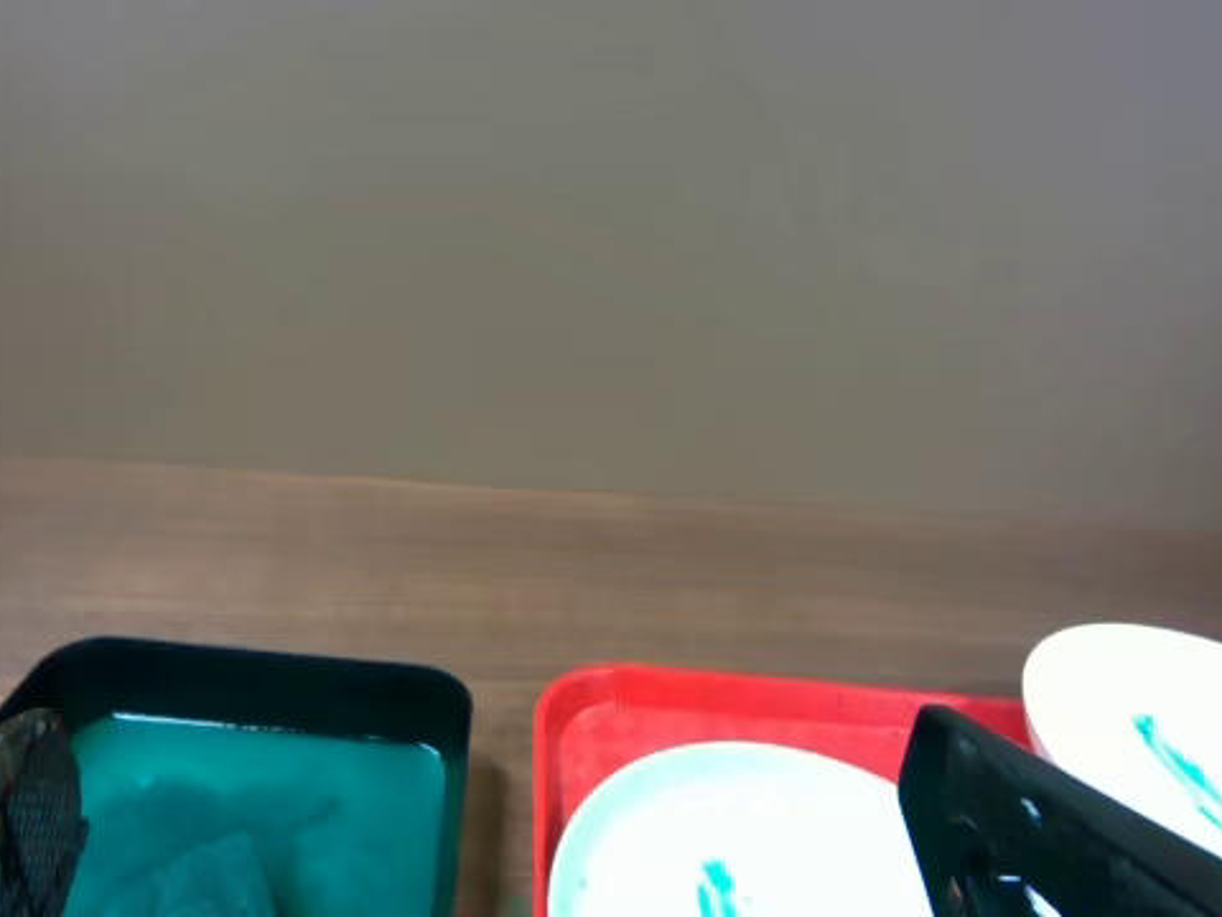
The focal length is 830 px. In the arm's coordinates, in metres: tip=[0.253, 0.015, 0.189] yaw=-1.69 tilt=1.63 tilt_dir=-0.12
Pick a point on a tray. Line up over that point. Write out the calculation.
Tray: pixel (574, 739)
Going straight down, the gripper lands: below the image
Offset right in the image ~ 0.056 m
Offset up in the image ~ 0.229 m
Image right, in the arm's axes = (cos(yaw), sin(yaw)) = (cos(-1.69), sin(-1.69)) = (-0.119, -0.993)
Image up, in the arm's axes = (-sin(yaw), cos(yaw)) = (0.993, -0.119)
Move = offset right * image right + offset up * image up = 0.056 * (-0.119, -0.993) + 0.229 * (0.993, -0.119) = (0.221, -0.083) m
New position = tip + move = (0.253, 0.015) + (0.221, -0.083) = (0.474, -0.068) m
Length of the move = sqrt(0.221**2 + (-0.083)**2) = 0.236 m
Lined up before the move (within 0.02 m)? 0.236 >= 0.02, so no
